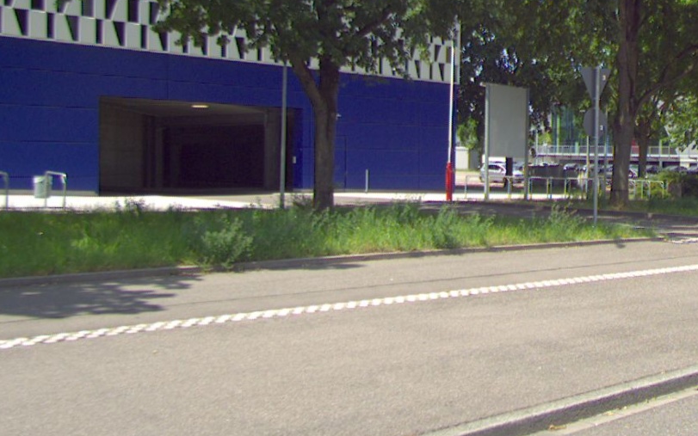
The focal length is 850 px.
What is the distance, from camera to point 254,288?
946 centimetres

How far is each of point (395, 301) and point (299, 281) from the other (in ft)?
5.15

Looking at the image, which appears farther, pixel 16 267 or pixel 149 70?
pixel 149 70

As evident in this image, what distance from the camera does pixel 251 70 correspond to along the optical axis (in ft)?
104

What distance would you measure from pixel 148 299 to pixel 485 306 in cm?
323

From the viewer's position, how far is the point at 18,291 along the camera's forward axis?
8963 mm

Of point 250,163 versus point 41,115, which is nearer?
point 41,115

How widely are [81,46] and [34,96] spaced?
2088 mm

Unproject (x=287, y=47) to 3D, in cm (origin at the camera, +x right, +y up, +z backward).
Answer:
(-112, 310, -1645)

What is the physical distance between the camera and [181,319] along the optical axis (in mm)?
7817

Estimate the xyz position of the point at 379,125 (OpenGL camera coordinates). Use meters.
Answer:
(1.31, 3.67, -35.56)

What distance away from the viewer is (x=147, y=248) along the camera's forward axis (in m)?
10.7

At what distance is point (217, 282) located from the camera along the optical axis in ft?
32.0

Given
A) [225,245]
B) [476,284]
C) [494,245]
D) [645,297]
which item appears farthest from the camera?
[494,245]

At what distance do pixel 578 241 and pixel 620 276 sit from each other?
3.73 m

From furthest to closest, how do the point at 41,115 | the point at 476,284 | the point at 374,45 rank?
the point at 41,115 → the point at 374,45 → the point at 476,284

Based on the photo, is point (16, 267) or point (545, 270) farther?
point (545, 270)

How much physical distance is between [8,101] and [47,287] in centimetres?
1932

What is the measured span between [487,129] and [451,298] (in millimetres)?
21330

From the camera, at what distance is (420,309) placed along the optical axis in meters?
8.21

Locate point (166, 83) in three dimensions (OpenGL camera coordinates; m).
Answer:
(-5.91, 4.33, -29.87)

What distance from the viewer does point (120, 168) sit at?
125 feet

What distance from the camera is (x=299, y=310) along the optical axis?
8.09 meters
